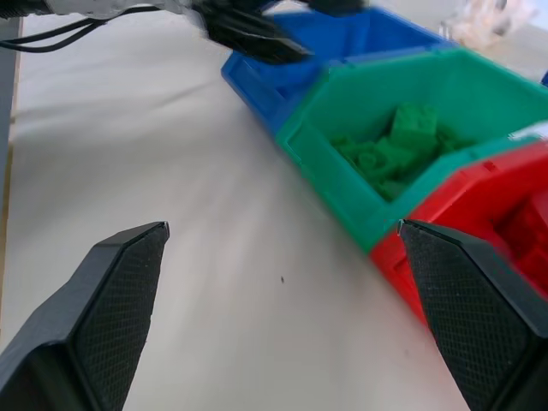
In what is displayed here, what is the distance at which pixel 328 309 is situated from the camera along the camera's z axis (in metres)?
0.210

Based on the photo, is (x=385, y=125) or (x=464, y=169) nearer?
(x=464, y=169)

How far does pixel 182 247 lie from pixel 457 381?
19.8cm

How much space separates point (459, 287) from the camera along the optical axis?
73mm

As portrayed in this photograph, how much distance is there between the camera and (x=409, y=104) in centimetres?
29.9

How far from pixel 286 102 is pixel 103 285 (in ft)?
0.757

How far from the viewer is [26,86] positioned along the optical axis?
36.1cm

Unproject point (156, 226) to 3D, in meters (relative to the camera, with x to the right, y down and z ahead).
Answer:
(-0.032, 0.006, 0.095)

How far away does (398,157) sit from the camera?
27.1cm

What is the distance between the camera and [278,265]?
0.762 ft

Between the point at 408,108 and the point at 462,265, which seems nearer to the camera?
the point at 462,265

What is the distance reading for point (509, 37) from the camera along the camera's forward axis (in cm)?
55.0

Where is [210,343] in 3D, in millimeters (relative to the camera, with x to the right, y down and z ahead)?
(-34, 80, 194)

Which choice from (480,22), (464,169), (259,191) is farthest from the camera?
(480,22)

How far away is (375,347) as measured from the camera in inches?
7.63

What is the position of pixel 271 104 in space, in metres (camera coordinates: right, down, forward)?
(0.001, -0.084, 0.283)

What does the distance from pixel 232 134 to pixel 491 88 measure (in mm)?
233

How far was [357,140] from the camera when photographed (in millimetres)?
295

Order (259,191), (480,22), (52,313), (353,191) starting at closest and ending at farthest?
1. (52,313)
2. (353,191)
3. (259,191)
4. (480,22)

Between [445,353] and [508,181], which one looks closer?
[445,353]

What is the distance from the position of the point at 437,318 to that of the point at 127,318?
0.072m

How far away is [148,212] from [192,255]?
53 mm

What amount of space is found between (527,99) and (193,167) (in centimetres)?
27.9
